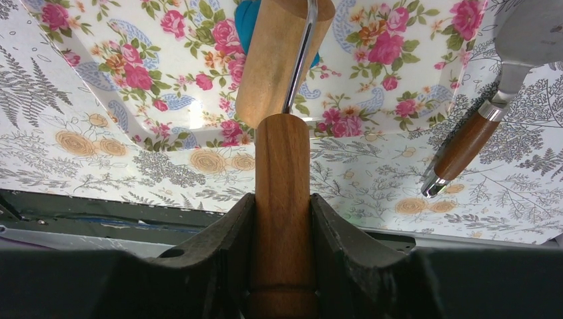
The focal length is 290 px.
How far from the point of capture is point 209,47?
0.727 ft

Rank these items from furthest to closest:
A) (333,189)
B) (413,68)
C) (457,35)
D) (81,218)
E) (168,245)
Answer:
(168,245) > (81,218) > (333,189) > (413,68) > (457,35)

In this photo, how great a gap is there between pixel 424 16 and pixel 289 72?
10.8 centimetres

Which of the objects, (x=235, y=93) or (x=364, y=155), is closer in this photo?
(x=235, y=93)

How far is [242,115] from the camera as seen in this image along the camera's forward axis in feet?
0.690

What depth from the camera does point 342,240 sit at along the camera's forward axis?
8.3 centimetres

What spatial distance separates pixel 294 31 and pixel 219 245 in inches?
4.70

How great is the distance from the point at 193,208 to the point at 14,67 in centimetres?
24.2

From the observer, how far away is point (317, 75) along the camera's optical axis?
0.236 m

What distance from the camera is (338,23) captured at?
0.204 meters

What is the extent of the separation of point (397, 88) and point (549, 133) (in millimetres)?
163

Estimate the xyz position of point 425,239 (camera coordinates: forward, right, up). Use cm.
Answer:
(43.4, 22.0, -12.3)

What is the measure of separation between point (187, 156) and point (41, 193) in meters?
0.250

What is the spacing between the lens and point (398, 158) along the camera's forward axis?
305mm

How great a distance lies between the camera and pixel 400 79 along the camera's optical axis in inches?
9.18

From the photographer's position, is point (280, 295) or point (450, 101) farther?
point (450, 101)

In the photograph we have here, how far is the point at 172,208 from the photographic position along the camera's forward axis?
16.19 inches

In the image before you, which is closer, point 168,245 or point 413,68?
point 413,68

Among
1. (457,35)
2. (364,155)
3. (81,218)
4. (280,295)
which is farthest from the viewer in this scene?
(81,218)

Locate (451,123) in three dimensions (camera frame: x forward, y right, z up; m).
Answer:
(0.266, 0.158, 0.034)

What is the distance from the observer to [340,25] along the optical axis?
0.672 ft

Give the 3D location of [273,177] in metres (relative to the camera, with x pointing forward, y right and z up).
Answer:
(0.129, -0.004, -0.008)

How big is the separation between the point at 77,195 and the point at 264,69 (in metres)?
0.374
